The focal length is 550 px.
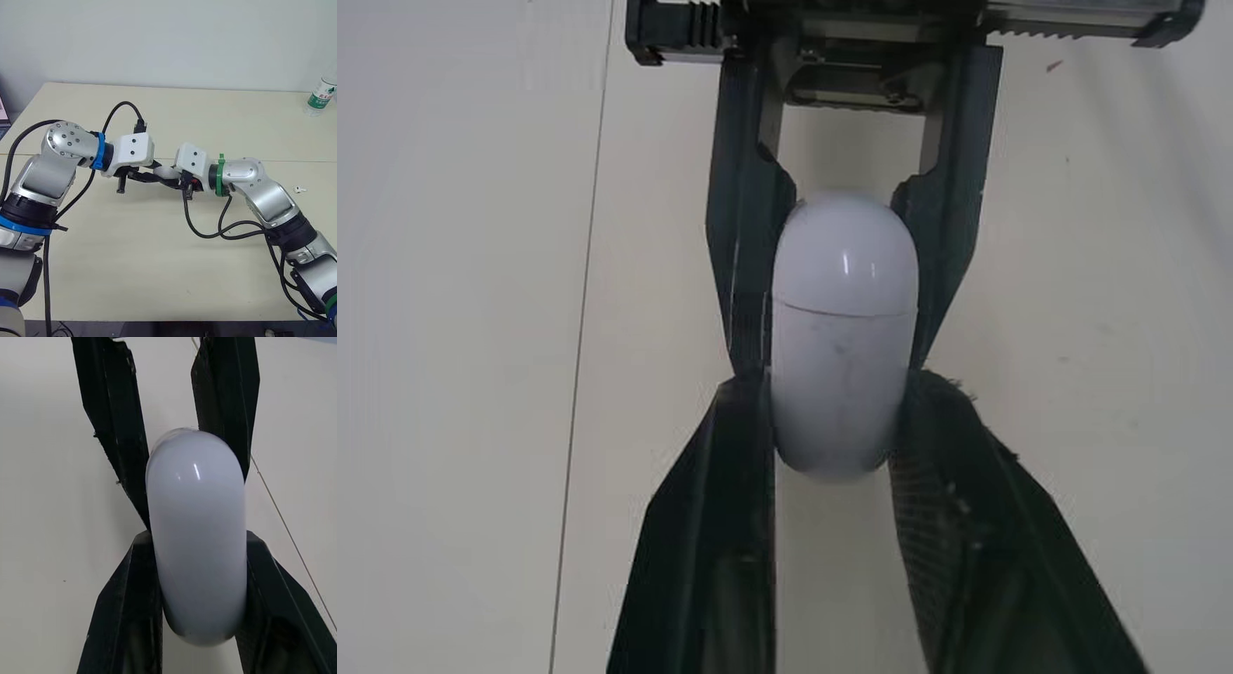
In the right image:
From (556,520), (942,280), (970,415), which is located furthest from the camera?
(556,520)

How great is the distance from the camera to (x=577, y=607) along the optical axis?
23.0 cm

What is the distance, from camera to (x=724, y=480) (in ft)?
0.220

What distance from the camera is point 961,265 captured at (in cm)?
10.3

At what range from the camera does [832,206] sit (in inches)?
3.16

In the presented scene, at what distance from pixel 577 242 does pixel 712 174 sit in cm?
21.4

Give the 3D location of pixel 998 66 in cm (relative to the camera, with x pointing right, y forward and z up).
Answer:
(4.0, 10.2, 5.1)

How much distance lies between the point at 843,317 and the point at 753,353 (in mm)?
29

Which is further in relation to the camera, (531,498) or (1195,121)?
(531,498)

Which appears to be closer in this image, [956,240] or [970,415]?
[970,415]

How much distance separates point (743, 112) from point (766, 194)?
18mm

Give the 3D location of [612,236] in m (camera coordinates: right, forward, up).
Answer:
(-0.091, 0.287, 0.053)

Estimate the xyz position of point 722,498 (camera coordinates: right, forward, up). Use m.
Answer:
(-0.008, 0.066, -0.019)

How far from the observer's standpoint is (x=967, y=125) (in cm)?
10.1

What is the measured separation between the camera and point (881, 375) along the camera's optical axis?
0.077 metres

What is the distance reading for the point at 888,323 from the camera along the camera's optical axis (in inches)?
3.00

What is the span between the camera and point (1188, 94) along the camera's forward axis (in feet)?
0.663

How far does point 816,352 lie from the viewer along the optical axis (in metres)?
0.075

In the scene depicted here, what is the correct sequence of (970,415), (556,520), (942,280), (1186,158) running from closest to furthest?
(970,415) → (942,280) → (1186,158) → (556,520)

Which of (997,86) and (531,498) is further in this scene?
(531,498)

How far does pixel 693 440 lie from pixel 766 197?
0.049 metres

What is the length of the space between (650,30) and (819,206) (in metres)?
0.054

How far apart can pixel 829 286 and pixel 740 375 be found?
0.89 inches
